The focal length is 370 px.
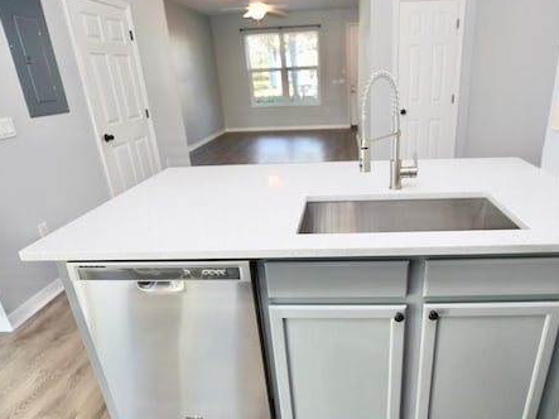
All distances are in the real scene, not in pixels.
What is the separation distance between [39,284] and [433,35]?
12.9 ft

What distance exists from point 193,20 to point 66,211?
5896 millimetres

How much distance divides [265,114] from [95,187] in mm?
6228

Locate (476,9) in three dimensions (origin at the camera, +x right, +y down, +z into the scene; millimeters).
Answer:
(1957, -1982, 3425)

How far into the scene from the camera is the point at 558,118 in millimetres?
1430

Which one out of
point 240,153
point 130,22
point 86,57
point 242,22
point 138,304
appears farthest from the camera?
point 242,22

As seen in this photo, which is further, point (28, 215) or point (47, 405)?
point (28, 215)

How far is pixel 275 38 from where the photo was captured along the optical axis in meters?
8.36

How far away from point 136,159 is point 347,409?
10.3 ft

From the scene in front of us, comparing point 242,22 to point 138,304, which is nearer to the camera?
point 138,304

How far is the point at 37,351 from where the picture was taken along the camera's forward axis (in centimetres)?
224

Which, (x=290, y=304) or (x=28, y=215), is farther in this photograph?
(x=28, y=215)

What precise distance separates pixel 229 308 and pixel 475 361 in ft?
2.73

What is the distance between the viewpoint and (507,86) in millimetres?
3163

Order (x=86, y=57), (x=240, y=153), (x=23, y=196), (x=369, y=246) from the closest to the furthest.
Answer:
(x=369, y=246)
(x=23, y=196)
(x=86, y=57)
(x=240, y=153)

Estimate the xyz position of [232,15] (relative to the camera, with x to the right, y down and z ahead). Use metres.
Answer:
(-0.95, -4.20, 8.24)

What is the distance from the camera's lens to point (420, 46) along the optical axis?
3607 mm

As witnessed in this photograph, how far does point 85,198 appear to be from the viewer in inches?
121

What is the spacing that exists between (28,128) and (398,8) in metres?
3.25

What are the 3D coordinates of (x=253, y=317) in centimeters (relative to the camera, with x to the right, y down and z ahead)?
(-8, 34, 119)

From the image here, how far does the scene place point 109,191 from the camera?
10.9 feet

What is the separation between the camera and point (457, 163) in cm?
176

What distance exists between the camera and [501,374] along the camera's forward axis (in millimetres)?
1147
